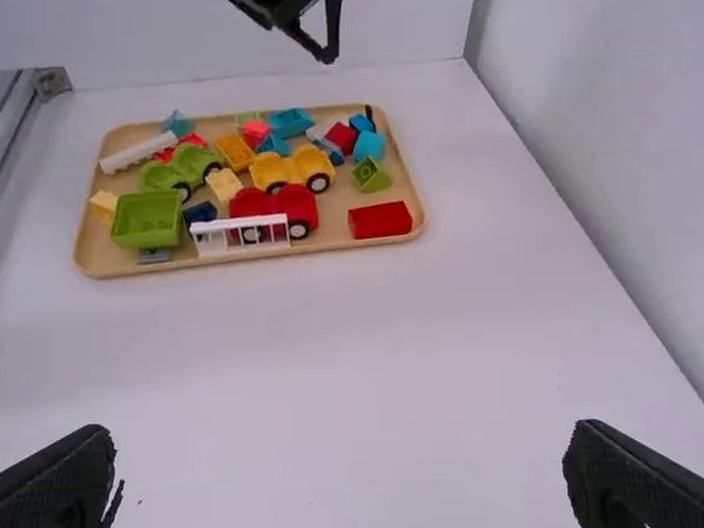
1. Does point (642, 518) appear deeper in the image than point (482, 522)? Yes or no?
no
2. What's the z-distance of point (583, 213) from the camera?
586 millimetres
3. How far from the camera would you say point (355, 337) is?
447 millimetres
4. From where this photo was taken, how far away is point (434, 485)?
362 millimetres
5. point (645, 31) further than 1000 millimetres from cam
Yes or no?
no
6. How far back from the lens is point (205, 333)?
445 millimetres
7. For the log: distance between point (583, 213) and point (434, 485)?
388 millimetres
